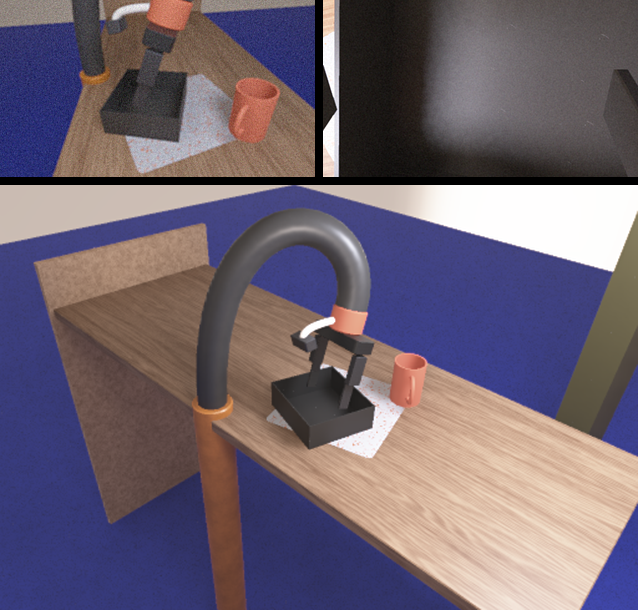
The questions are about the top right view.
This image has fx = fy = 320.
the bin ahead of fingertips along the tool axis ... 6.5 cm.
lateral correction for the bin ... Right.
